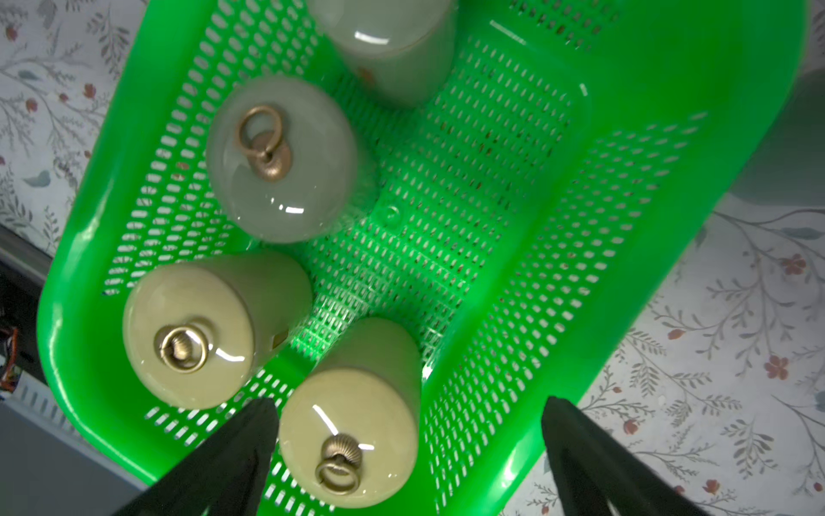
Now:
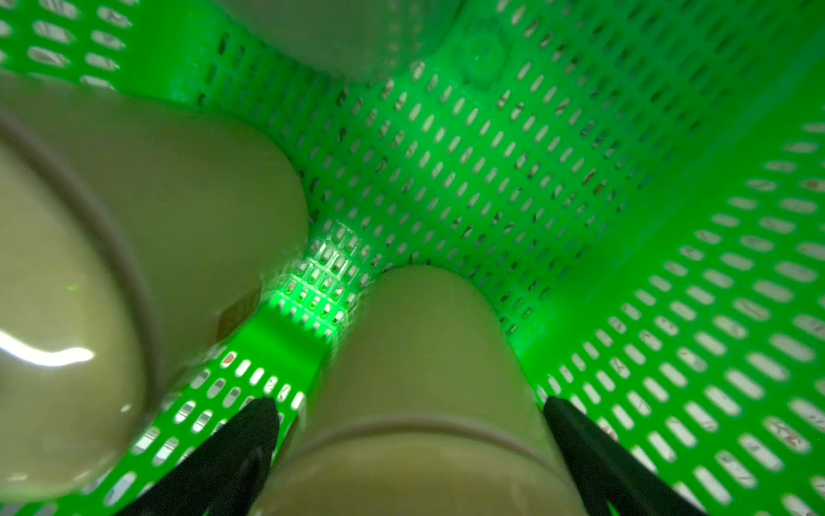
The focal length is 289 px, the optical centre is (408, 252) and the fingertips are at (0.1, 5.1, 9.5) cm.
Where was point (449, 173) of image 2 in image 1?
[383, 267]
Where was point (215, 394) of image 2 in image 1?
[255, 389]
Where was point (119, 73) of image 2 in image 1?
[225, 246]
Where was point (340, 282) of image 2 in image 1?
[330, 330]
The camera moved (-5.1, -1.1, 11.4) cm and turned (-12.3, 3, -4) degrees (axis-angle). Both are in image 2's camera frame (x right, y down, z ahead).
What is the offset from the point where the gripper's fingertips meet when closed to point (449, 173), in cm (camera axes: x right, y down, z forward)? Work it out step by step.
Match in image 1: (383, 267)
Lens distortion: small
Without the rotation = (383, 267) rotated by (12.3, -3, 4) degrees = (368, 202)
Shift in x = 368 - 449 = -81 px
Pixels from centre = 368 - 408 = -40 px
Depth = (focal length * move right - pixels from centre * move ahead) / shift = (289 * (-5.1) - (-40) * 11.4) / (-81) = (-1473.9 - (-456)) / (-81) = -1017.9 / (-81) = 12.6 cm
Right of the camera: about 1.7 cm
Down from the camera: about -3.2 cm
From the fingertips = (right, down, depth) - fingertips = (1.7, -3.2, 12.6) - (0.1, 5.1, 9.5) = (1.6, -8.3, 3.1) cm
Between the fingers? no
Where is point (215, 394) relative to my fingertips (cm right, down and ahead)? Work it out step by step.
Match in image 1: (255, 389)
Lens distortion: small, but non-square pixels can throw off triangulation
Depth by eye: about 12.6 cm
Right of the camera: about -8.5 cm
Down from the camera: about 5.8 cm
From the fingertips = (right, down, depth) - fingertips = (-8.5, 5.8, 12.6) - (0.1, 5.1, 9.5) = (-8.6, 0.7, 3.1) cm
Between the fingers? no
